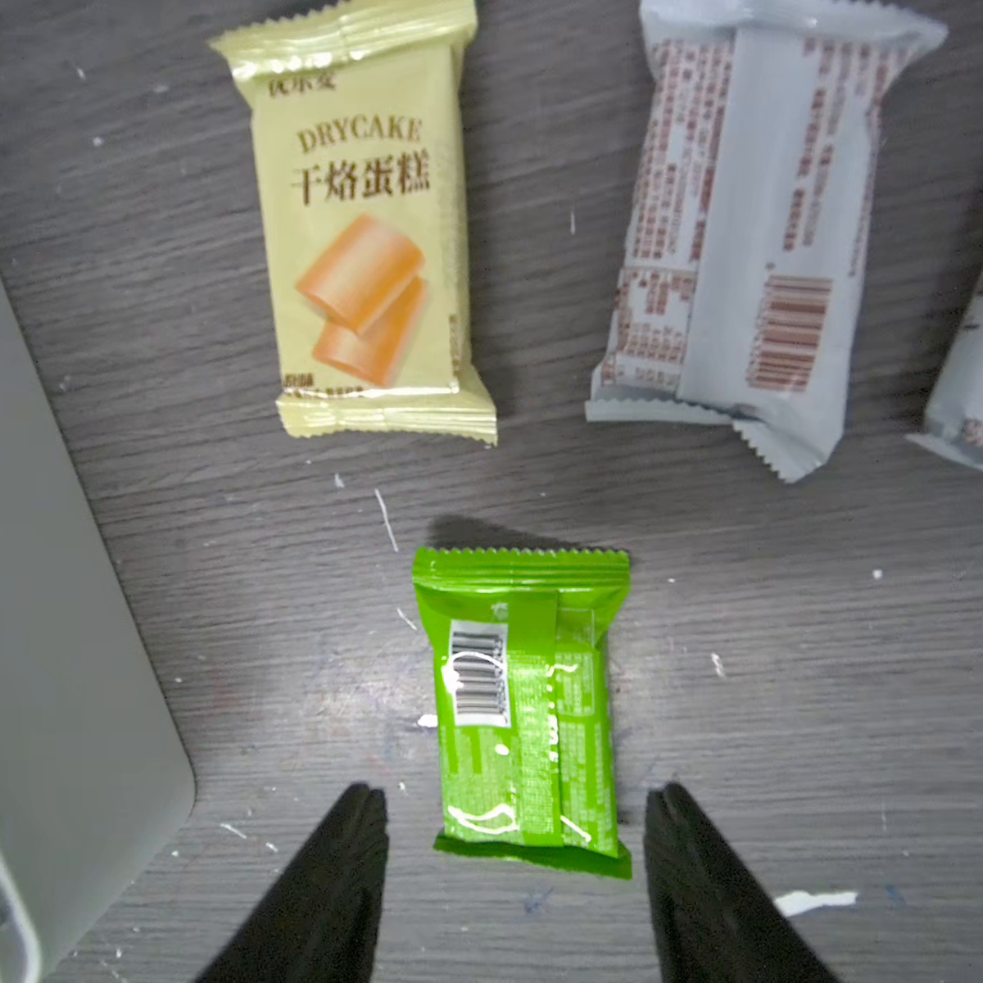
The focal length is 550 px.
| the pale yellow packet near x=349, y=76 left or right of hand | left |
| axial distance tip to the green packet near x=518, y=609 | 1.9 inches |
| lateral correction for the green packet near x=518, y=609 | left: 0.2 inches |
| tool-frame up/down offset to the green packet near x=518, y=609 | up: 0.1 inches |
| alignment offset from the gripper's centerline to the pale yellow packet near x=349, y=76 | left: 1.5 inches, then up: 4.3 inches |
